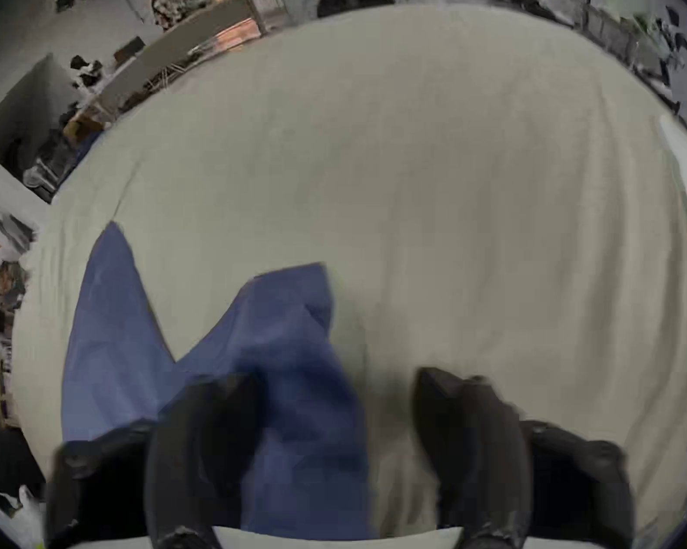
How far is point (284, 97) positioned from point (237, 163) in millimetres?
98

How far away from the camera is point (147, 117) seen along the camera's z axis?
0.350m

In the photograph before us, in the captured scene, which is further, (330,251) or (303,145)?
(303,145)

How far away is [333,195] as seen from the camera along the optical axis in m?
0.146

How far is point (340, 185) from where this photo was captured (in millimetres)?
147

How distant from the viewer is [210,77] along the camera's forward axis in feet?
1.070

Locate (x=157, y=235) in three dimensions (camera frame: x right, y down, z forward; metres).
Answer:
(-0.167, -0.033, 0.179)

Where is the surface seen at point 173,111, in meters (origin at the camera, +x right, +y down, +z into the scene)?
(-0.298, -0.280, 0.298)

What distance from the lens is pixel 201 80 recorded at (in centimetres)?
33.5

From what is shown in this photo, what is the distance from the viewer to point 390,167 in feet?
0.472

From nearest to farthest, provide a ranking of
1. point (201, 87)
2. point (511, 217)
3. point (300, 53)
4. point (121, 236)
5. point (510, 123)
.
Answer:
point (511, 217)
point (510, 123)
point (121, 236)
point (300, 53)
point (201, 87)

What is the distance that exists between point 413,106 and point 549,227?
13.6cm

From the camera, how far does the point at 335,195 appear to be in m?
0.146

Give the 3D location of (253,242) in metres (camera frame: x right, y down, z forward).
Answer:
(-0.057, -0.020, 0.149)

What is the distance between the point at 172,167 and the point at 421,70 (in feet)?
0.932

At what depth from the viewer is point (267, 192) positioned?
0.528 ft

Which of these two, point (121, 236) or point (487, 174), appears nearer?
point (487, 174)

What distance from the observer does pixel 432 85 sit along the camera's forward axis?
0.555 ft

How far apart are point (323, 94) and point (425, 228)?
17.3 centimetres

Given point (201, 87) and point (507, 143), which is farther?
point (201, 87)

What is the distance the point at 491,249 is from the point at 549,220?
0.047 m

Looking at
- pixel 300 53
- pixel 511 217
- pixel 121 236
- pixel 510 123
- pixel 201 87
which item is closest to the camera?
pixel 511 217

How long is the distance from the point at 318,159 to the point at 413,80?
5.13 inches
